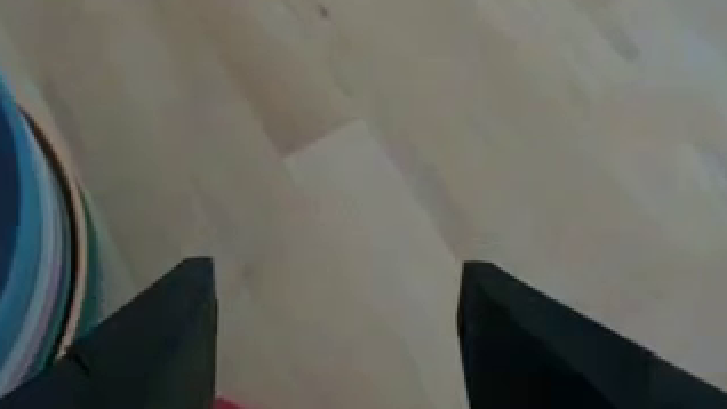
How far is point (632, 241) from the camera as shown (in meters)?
0.356

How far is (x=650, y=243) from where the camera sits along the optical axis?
357 mm

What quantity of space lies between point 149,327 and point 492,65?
1.051 ft

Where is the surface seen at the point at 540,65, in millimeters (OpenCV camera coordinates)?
(86, -69, 381)

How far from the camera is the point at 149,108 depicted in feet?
1.152

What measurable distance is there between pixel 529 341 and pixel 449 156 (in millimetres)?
282

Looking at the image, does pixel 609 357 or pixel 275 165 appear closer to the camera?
pixel 609 357

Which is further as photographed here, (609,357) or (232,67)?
(232,67)

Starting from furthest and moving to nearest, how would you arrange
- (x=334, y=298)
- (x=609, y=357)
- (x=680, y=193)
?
1. (x=680, y=193)
2. (x=334, y=298)
3. (x=609, y=357)

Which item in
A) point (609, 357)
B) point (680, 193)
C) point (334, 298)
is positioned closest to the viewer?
point (609, 357)

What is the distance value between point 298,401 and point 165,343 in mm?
249

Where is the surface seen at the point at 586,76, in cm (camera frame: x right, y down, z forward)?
(10.8, -6.4, 38.1)

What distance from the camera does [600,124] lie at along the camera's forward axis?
1.226 feet

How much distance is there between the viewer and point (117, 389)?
67 mm

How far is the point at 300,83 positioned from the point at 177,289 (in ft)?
0.921

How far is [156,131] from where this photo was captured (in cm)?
34.8

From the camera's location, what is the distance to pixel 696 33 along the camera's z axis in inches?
15.60

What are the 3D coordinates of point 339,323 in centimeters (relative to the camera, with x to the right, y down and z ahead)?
(-1.2, 5.2, 32.9)

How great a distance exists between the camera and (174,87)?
14.00 inches

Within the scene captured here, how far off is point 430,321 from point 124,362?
0.269 m

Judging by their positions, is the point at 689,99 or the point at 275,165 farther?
the point at 689,99

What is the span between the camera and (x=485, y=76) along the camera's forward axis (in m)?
0.376

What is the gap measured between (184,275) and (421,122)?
10.80 inches
